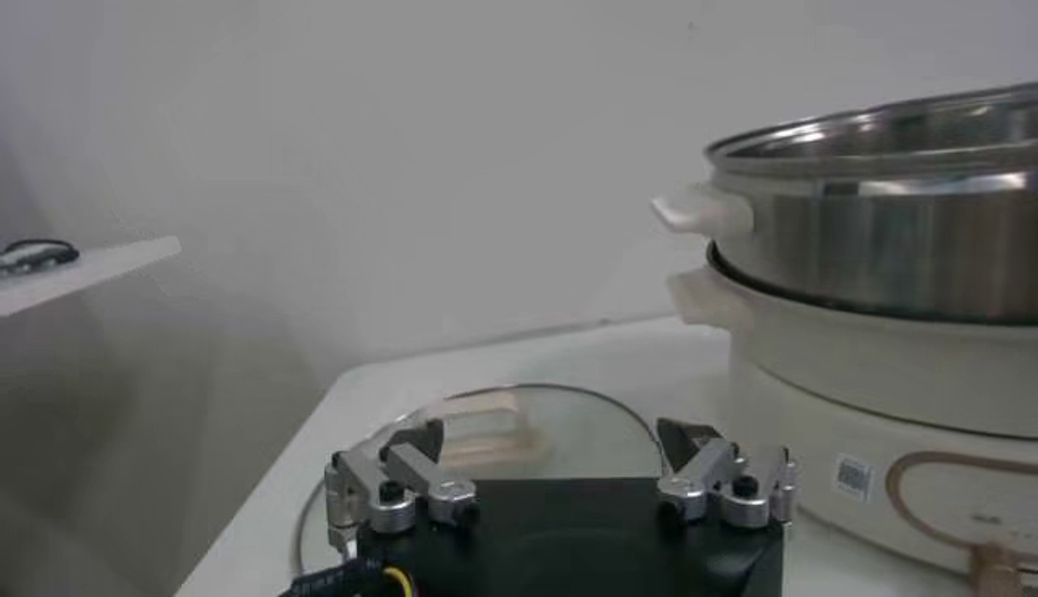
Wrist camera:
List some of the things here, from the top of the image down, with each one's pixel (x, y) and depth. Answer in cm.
- stainless steel steamer pot: [917, 208], 21.8 cm
- white electric cooker: [871, 273], 24.1 cm

